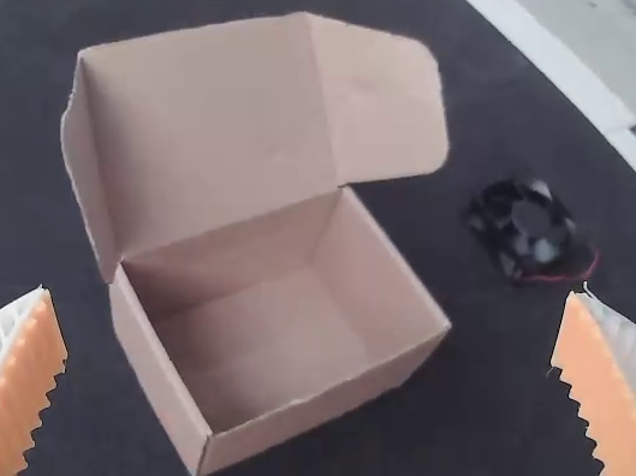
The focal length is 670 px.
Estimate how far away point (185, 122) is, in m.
0.39
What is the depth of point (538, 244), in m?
0.56
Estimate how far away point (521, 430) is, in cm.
46.9
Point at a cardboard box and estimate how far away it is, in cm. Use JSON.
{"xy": [269, 310], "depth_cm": 48.3}
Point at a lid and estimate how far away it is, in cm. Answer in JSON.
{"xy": [201, 130], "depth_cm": 39.3}
